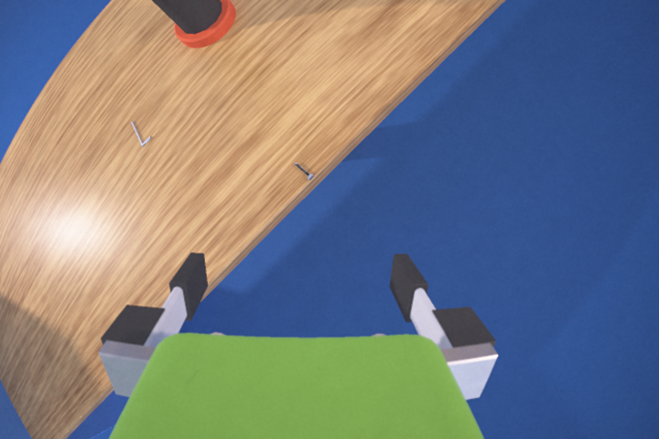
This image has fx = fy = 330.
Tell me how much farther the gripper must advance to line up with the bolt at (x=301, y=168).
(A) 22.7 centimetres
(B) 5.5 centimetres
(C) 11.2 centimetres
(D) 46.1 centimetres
(A) 22.7 centimetres
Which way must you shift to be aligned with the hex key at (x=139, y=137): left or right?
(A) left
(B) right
(A) left
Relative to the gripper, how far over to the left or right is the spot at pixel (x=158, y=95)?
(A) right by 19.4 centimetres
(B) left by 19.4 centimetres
(B) left by 19.4 centimetres
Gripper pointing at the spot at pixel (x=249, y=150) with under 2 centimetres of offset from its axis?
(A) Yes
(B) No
(B) No
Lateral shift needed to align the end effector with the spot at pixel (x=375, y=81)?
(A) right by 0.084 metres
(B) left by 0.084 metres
(A) right by 0.084 metres
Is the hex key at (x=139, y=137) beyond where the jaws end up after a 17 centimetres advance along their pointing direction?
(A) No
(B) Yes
(B) Yes
